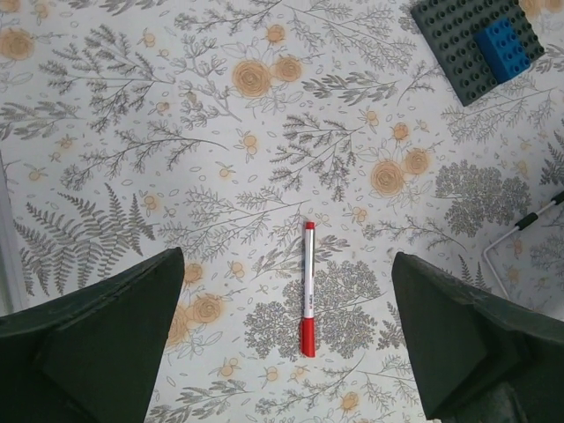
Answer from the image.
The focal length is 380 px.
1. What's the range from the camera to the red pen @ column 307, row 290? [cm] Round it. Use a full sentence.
The z-distance from the camera to the red pen @ column 307, row 290 is 39 cm.
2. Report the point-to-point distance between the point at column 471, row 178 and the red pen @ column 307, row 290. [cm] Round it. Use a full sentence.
The actual distance between the point at column 471, row 178 and the red pen @ column 307, row 290 is close to 23 cm.
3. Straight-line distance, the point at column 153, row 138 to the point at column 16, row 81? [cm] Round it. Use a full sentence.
The distance separating the point at column 153, row 138 and the point at column 16, row 81 is roughly 13 cm.
